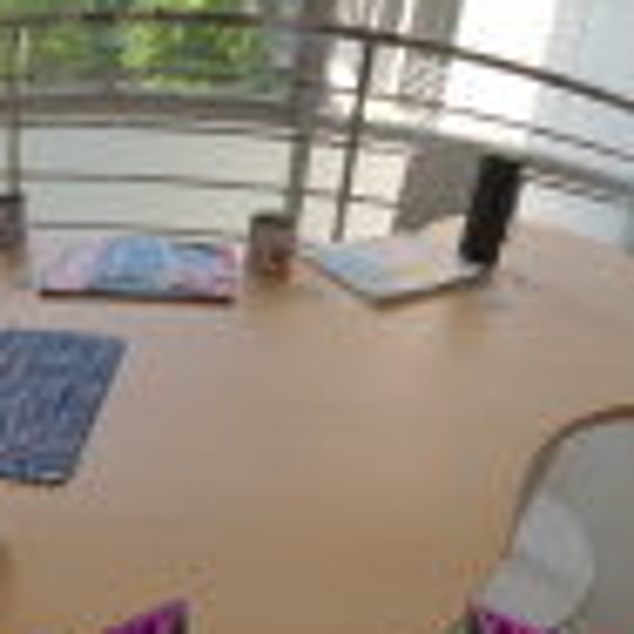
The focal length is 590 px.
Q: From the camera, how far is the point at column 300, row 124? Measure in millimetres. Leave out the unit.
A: 2150
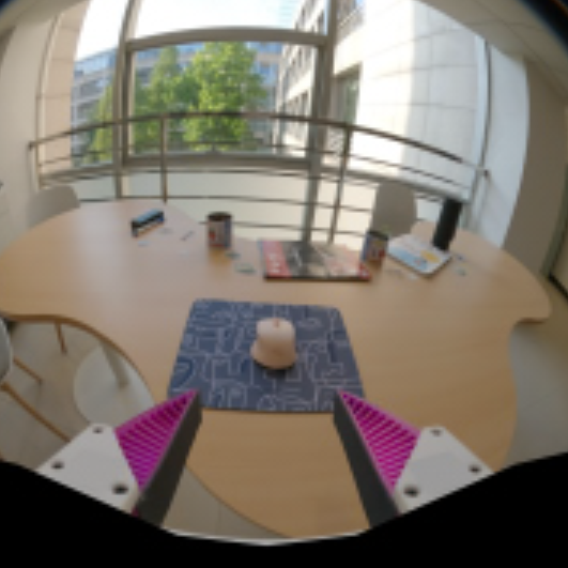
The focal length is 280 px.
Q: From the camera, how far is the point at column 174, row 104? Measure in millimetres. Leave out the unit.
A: 1631
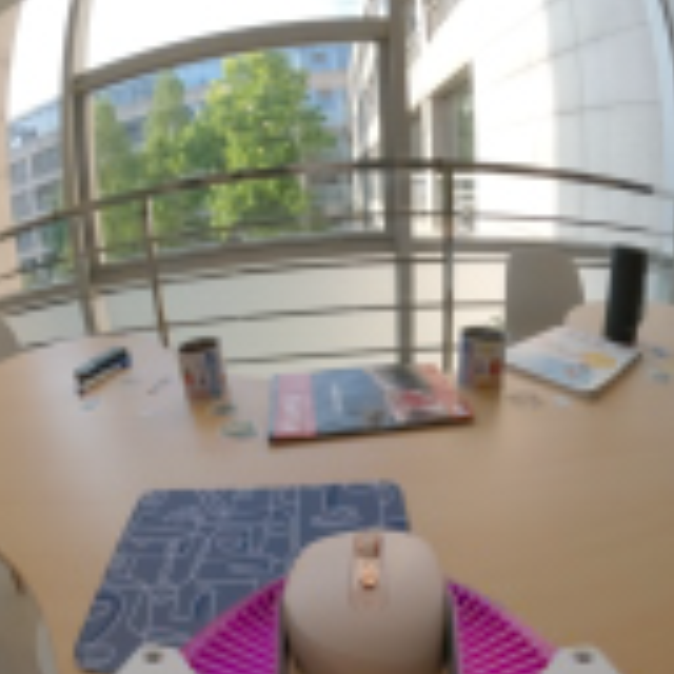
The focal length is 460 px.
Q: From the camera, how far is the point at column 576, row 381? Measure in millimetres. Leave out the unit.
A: 680
